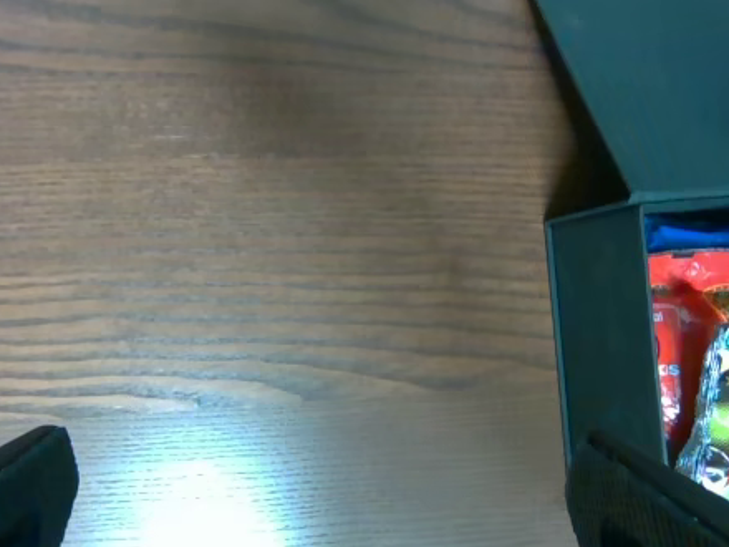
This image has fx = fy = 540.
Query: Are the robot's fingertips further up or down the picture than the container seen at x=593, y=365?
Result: down
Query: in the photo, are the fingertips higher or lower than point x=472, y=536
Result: higher
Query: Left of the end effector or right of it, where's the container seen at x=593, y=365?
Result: right
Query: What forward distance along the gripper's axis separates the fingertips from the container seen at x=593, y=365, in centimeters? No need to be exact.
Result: 17
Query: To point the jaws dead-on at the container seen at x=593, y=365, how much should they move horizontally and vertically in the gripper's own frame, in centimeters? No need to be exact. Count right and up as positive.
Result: (15, -11)
